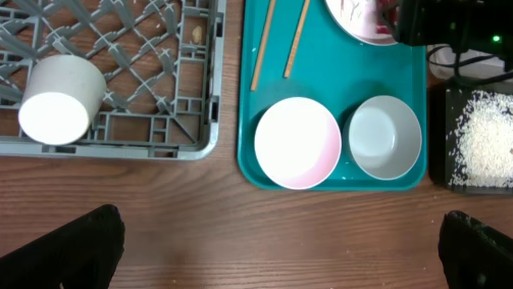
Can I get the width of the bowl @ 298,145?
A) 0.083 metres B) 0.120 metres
B) 0.120 metres

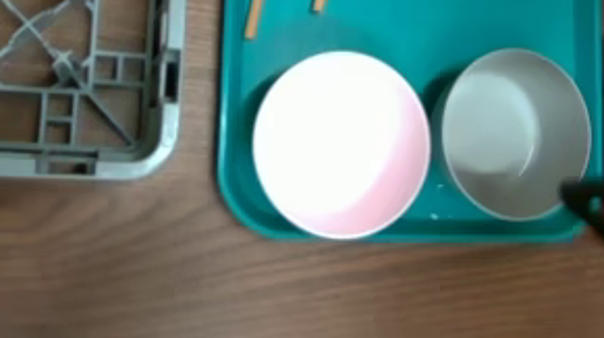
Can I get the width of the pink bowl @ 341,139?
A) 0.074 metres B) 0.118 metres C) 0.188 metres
B) 0.118 metres

